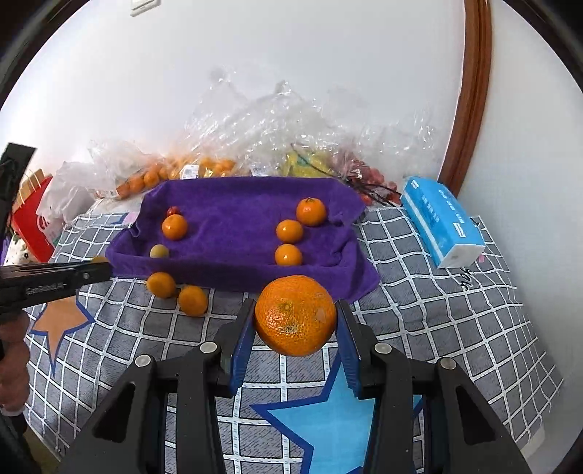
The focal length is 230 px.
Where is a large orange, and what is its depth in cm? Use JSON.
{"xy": [294, 308], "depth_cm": 10.0}
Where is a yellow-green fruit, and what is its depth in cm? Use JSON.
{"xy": [159, 251], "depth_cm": 26.7}
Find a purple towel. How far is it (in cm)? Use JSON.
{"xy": [229, 244], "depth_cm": 30.9}
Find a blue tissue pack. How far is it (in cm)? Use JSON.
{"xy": [454, 242], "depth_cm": 24.4}
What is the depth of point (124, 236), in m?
0.269
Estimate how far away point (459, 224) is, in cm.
26.2
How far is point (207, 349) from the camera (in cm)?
7.4
